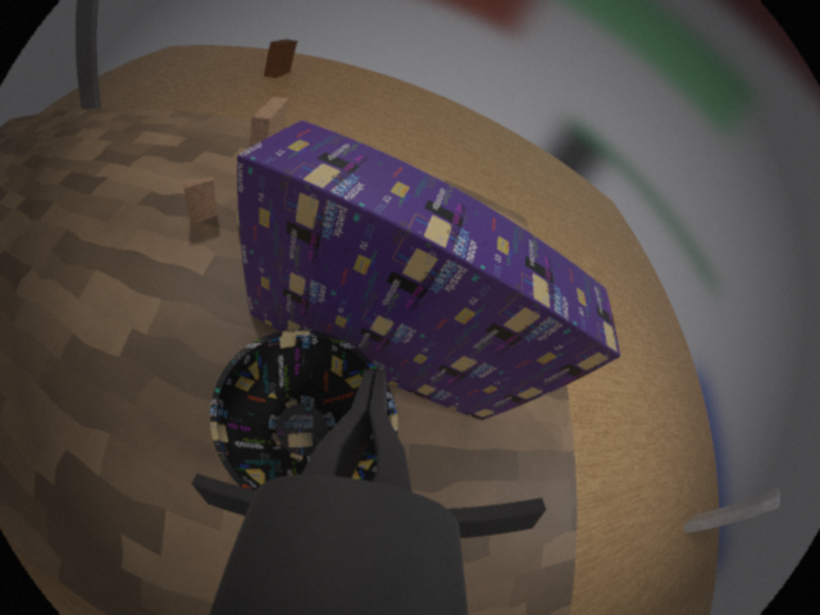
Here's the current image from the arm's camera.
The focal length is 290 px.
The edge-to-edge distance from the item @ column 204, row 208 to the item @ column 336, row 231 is 11.3 cm.
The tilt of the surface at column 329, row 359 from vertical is 26°.
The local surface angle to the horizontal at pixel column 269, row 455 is 53°.
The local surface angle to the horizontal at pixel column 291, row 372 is 56°.
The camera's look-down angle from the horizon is 51°.
